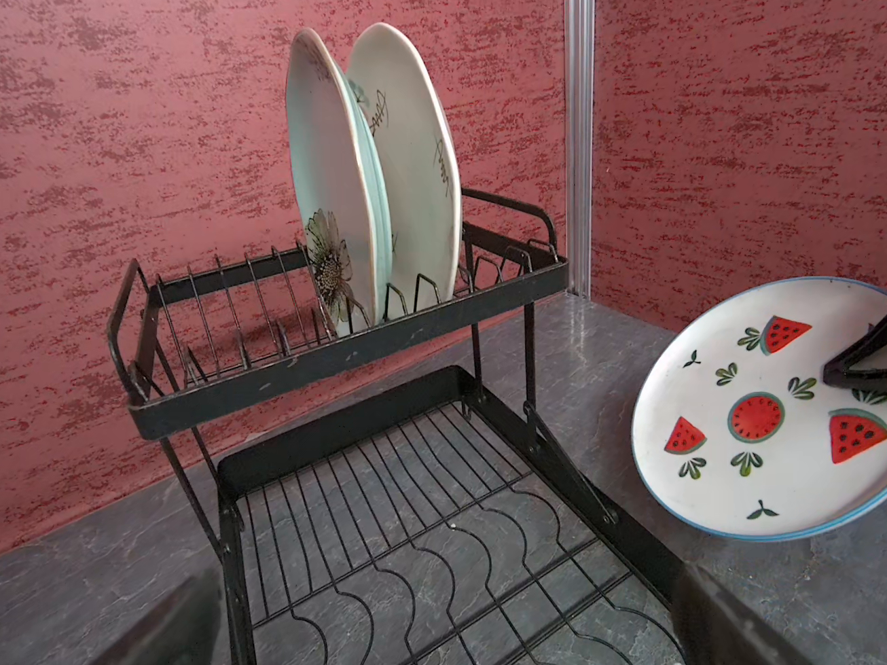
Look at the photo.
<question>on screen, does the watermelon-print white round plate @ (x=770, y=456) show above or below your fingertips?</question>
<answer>Above.</answer>
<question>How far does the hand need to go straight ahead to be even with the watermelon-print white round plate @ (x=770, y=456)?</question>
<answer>7.3 inches.</answer>
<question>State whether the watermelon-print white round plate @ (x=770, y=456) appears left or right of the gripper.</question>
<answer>Right.</answer>
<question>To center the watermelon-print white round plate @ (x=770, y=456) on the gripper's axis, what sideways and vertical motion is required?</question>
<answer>Right 9.1 inches; down 5.0 inches.</answer>
